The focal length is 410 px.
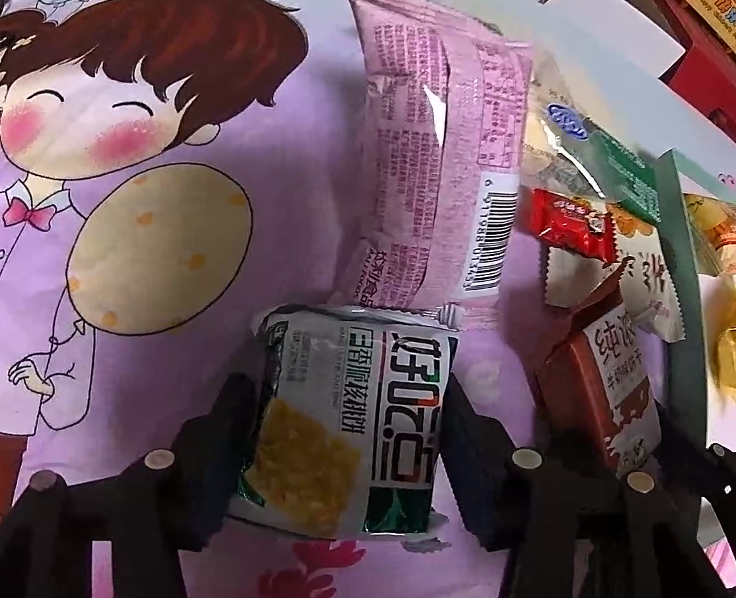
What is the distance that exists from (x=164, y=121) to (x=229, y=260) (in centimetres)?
6.5

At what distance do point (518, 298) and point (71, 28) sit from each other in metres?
0.252

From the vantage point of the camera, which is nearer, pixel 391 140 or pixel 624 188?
pixel 391 140

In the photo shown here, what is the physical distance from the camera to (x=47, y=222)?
0.111 m

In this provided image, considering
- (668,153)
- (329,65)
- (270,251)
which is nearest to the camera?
(270,251)

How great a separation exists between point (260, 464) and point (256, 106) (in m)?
0.130

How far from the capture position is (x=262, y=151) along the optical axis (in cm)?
14.1

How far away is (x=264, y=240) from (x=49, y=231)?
0.081 m

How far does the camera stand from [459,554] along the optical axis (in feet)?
0.412

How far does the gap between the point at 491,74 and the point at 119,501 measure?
132 mm

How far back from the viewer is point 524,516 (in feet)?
0.217

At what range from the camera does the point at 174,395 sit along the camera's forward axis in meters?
0.114

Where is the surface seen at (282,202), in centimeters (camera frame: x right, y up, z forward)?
(-3.0, 3.4, 13.8)

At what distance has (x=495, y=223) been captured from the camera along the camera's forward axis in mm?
110

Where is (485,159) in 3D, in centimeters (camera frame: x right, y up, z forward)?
(3.2, 3.7, 10.1)

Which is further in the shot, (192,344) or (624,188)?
(624,188)

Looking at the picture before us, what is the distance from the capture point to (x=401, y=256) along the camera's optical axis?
0.111m

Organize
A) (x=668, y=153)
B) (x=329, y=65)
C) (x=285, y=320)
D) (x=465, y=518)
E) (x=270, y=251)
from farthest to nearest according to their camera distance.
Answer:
(x=668, y=153) > (x=329, y=65) > (x=270, y=251) > (x=285, y=320) > (x=465, y=518)

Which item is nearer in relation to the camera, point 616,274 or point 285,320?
point 285,320

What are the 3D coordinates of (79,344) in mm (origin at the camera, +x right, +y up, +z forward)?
(-93, -16, 107)

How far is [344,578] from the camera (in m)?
0.114

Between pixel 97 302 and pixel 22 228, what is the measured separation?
4.7 cm

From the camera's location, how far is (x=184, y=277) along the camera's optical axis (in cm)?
12.2
